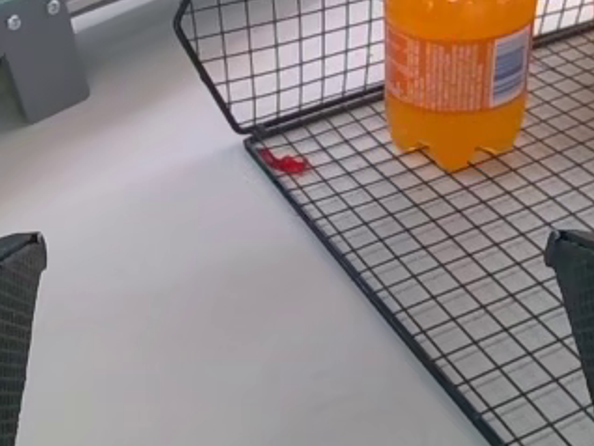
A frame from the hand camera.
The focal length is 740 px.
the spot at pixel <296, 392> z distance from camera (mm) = 251
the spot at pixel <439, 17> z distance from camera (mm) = 294
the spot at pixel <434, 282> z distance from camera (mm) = 288
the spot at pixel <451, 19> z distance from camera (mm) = 293
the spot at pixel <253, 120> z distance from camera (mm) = 380
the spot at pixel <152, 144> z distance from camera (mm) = 382
